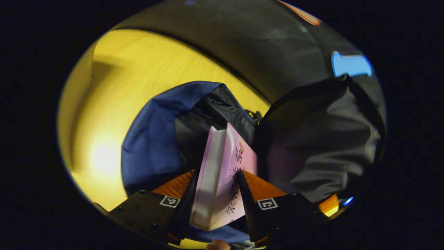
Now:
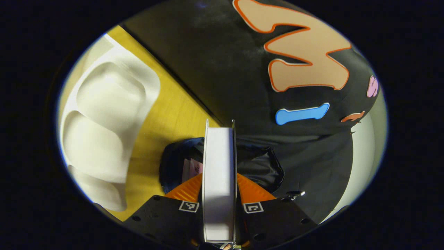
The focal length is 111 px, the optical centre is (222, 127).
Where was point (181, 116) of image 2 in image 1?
[202, 73]
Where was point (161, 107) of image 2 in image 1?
[167, 61]
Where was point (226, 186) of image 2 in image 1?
moved
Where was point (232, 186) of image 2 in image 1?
on the gripper
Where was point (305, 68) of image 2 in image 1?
out of view
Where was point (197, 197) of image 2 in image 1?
on the gripper
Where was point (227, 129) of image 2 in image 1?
moved
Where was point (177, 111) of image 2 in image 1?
[194, 66]
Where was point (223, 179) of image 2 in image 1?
moved
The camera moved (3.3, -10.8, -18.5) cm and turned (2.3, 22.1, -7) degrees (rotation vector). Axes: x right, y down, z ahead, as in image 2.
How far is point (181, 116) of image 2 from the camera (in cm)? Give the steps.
Match in image 1: (202, 73)
Lens distortion: too large to triangulate
Depth ≈ 40.6 cm
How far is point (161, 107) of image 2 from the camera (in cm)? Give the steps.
Match in image 1: (167, 61)
Lens distortion: too large to triangulate
Depth ≈ 32.3 cm
